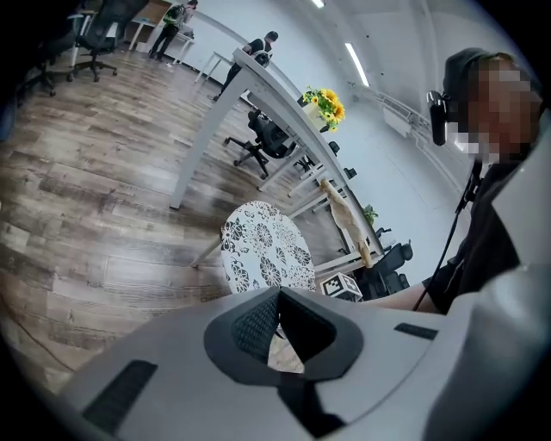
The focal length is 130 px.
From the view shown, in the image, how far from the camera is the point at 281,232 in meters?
0.51

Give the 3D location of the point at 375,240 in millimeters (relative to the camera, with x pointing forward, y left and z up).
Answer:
(951, -829, -150)

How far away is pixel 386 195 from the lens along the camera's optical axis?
2.50 meters

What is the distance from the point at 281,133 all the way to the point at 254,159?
644mm

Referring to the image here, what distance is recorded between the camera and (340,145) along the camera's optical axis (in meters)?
3.45

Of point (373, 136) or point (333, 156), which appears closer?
point (333, 156)

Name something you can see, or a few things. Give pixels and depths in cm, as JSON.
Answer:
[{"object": "cushion", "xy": [263, 250], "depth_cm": 39.8}]

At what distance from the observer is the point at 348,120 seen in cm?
337.0

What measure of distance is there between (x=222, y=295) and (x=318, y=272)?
1147mm

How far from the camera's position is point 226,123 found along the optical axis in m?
1.59

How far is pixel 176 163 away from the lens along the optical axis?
0.75m

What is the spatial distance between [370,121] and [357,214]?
408.5 centimetres

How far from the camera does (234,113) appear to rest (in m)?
2.03

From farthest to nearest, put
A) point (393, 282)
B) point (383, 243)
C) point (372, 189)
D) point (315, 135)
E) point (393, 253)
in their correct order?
point (372, 189) → point (383, 243) → point (393, 282) → point (393, 253) → point (315, 135)

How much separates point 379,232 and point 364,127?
10.780 feet

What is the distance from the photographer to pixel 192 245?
0.62 metres

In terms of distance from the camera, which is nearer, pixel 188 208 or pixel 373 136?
pixel 188 208

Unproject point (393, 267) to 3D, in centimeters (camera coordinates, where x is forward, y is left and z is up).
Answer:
(137.6, -157.4, -60.3)
